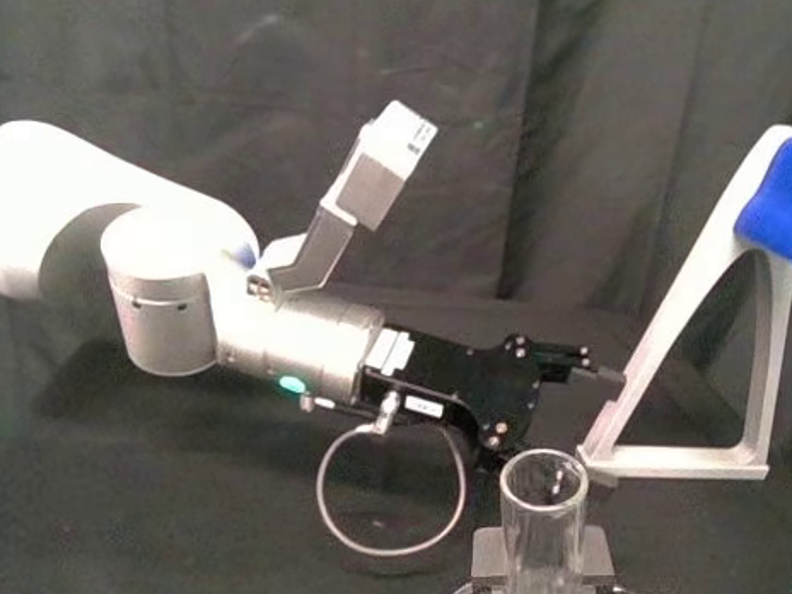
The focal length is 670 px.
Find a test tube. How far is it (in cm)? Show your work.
Pixel: (545, 482)
Edge pixels: (506, 566), (582, 566)
Span in the image = 582 - 506 = 76 px
Physical span ≈ 1.8 cm
Distance = focal length × physical span / span in the image = 670 × 1.8 / 76 = 15.9 cm
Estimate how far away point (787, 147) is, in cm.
43.3
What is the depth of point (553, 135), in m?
0.778
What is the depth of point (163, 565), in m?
0.369
